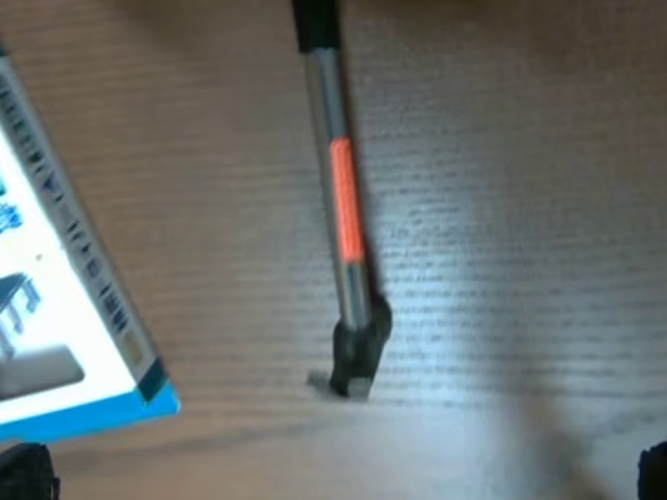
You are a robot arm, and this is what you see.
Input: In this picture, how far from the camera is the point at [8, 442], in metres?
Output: The depth is 0.265m.
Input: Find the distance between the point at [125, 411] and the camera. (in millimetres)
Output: It's roughly 216mm from the lens.
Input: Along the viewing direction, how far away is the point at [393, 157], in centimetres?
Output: The point at [393, 157] sits about 19.5cm away.
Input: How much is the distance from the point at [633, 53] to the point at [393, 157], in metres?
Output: Roughly 0.078m in a straight line.
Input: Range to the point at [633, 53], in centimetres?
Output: Close to 17.5cm.
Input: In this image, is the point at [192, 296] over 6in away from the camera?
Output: yes
